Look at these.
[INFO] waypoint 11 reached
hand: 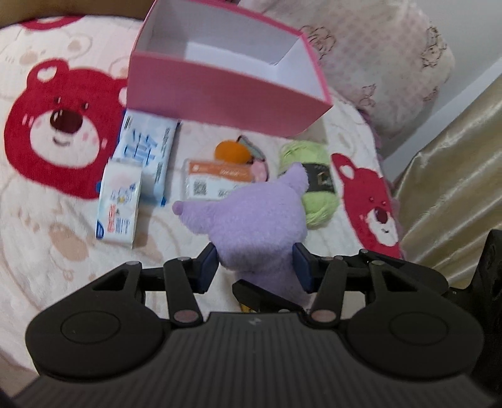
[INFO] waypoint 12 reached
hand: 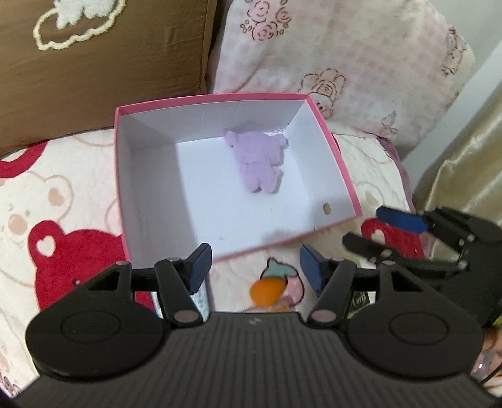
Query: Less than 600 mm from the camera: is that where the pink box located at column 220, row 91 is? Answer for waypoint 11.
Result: yes
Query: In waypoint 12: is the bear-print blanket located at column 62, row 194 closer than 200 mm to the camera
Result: no
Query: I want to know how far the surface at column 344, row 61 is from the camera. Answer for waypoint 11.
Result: Its depth is about 467 mm.
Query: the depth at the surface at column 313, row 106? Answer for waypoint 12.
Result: Around 330 mm.
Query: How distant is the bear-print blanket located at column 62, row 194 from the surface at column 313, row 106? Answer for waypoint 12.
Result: About 410 mm.
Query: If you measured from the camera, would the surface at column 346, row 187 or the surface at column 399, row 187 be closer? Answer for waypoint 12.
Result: Closer: the surface at column 346, row 187
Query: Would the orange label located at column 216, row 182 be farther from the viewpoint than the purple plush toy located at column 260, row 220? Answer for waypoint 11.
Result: yes
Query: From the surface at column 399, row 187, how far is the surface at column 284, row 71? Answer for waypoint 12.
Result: They're about 362 mm apart.
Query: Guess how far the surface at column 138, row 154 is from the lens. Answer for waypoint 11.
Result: 251 mm, roughly.
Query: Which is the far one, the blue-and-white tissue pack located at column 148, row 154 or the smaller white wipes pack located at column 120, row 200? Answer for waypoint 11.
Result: It would be the blue-and-white tissue pack.
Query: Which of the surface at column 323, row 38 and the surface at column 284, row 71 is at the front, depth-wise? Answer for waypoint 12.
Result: The surface at column 323, row 38 is closest.
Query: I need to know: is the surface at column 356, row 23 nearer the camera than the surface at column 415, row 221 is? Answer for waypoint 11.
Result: yes
